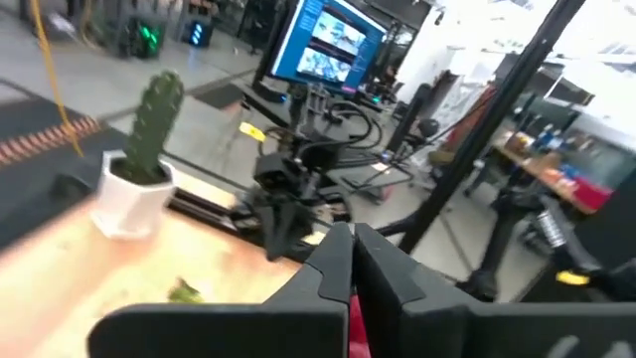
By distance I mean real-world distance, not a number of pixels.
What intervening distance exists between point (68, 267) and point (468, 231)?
4253 mm

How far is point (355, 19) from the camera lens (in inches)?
60.54

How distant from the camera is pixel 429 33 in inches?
179.55

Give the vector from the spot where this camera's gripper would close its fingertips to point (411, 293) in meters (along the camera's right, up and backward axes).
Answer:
(0.007, -0.002, 0.050)

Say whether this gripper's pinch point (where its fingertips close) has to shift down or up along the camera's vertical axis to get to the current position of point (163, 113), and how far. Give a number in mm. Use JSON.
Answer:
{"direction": "up", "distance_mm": 141}

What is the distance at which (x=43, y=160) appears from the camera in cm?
195.4

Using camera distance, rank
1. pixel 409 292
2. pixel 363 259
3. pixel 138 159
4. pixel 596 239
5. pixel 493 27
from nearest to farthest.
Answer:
1. pixel 409 292
2. pixel 363 259
3. pixel 138 159
4. pixel 596 239
5. pixel 493 27

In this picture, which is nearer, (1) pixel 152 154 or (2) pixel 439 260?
(1) pixel 152 154

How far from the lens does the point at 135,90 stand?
350.1 cm

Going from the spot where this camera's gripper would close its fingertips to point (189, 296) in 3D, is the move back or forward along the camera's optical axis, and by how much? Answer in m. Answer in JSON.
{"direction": "forward", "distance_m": 0.432}

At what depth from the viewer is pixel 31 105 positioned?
2.404m

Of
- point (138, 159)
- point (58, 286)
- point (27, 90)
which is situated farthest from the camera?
point (27, 90)

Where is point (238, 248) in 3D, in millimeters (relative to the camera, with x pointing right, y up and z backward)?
(-202, -162, -786)

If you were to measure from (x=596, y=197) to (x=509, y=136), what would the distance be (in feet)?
6.943

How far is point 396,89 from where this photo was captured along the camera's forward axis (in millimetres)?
4557

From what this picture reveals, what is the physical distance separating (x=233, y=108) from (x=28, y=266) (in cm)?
405.7

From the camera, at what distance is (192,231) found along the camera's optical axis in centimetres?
76.8

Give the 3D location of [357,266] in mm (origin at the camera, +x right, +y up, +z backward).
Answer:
(10, -23, -88)

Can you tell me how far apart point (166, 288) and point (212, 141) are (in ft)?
9.216

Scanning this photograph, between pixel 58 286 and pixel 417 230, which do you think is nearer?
pixel 58 286

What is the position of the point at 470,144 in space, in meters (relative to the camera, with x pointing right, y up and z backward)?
(0.315, 0.078, -0.672)

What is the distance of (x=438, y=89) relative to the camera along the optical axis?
473.9 cm

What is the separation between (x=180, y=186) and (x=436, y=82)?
461.3 centimetres

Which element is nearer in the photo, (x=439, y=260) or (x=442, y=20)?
(x=439, y=260)

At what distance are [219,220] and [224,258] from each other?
0.395 ft

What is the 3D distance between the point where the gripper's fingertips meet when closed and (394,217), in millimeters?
3517

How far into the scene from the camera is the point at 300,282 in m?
0.065
